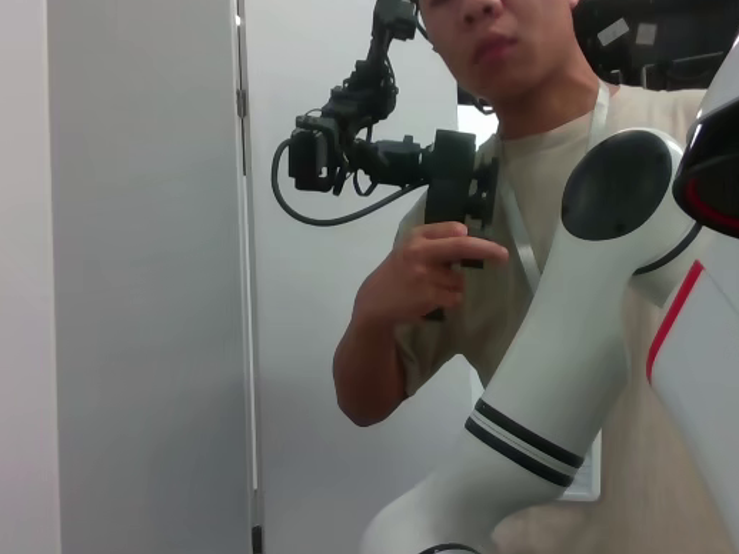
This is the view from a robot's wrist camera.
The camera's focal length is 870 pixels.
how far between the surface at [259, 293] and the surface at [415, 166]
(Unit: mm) roughly 500 millimetres
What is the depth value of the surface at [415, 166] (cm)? I'd say 87.3 centimetres.
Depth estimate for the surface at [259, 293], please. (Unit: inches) It's about 51.4 inches away.
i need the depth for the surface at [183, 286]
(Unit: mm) Approximately 1312 millimetres.
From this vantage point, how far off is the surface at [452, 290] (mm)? I'd estimate 767 millimetres.
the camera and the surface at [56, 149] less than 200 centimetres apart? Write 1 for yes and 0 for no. 1
